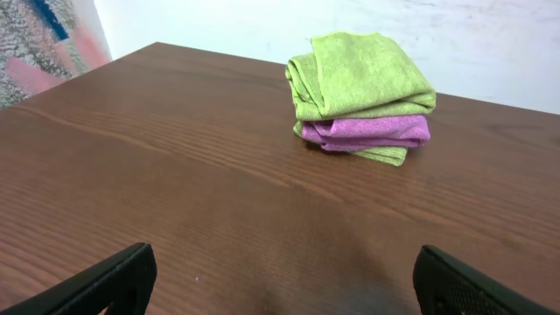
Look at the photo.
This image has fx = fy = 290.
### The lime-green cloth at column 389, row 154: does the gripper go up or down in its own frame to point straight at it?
Down

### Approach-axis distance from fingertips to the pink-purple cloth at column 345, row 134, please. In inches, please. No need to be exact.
Approx. 9 inches

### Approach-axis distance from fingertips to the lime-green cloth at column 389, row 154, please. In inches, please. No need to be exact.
Approx. 10 inches

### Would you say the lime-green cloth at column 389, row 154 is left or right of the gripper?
Right

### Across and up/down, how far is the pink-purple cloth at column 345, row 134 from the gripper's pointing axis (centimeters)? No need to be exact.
Right by 7 centimeters, then down by 5 centimeters

